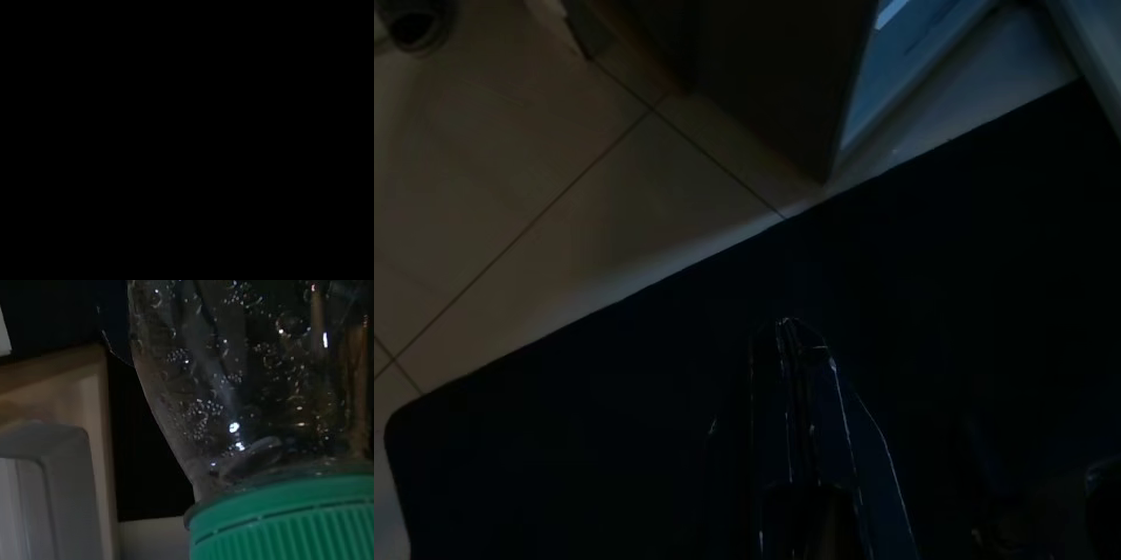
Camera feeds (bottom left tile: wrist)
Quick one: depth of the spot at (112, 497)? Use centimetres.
~71 centimetres
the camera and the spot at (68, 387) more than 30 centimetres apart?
yes
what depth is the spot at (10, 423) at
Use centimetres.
~35 centimetres
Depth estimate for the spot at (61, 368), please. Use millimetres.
~528 millimetres
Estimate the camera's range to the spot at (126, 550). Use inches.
~32 inches
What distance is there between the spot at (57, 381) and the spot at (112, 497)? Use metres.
~0.27 metres
